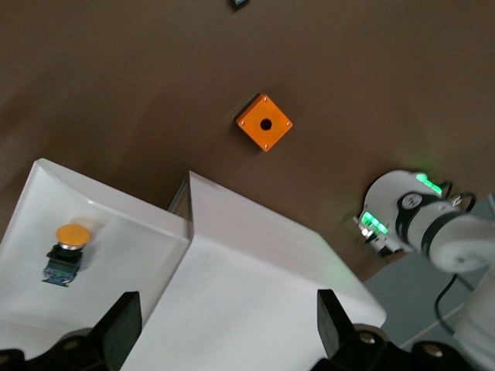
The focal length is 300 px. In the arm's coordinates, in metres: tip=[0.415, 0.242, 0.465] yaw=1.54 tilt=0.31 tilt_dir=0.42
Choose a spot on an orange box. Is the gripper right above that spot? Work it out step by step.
Orange box: pixel (261, 121)
Where the gripper would land: (207, 126)
Offset right in the picture ≈ 0.098 m
Offset up in the picture ≈ 0.016 m
Picture right, in the arm's axes = (cos(yaw), sin(yaw)) = (cos(1.54), sin(1.54)) = (0.031, 1.000)
Picture up, in the arm's axes = (-sin(yaw), cos(yaw)) = (-1.000, 0.031)
Move = offset right × picture right + offset up × picture up = 0.098 × (0.031, 1.000) + 0.016 × (-1.000, 0.031) = (-0.013, 0.098) m
Goal = tip + move = (0.415, 0.242) + (-0.013, 0.098) = (0.402, 0.340) m
Length of the move = √((-0.013)² + 0.098²) = 0.099 m
Lined up (within 0.02 m)? 0.099 ≥ 0.02, so no
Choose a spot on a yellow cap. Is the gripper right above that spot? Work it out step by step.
Yellow cap: pixel (73, 235)
Where the gripper would land: (207, 126)
Offset right in the picture ≈ -0.184 m
Offset up in the picture ≈ -0.083 m
Picture right, in the arm's axes = (cos(yaw), sin(yaw)) = (cos(1.54), sin(1.54)) = (0.031, 1.000)
Picture up, in the arm's axes = (-sin(yaw), cos(yaw)) = (-1.000, 0.031)
Move = offset right × picture right + offset up × picture up = -0.184 × (0.031, 1.000) + (-0.083) × (-1.000, 0.031) = (0.077, -0.187) m
Goal = tip + move = (0.415, 0.242) + (0.077, -0.187) = (0.492, 0.055) m
Length of the move = √(0.077² + (-0.187)²) = 0.202 m
Lined up (within 0.02 m)? 0.202 ≥ 0.02, so no
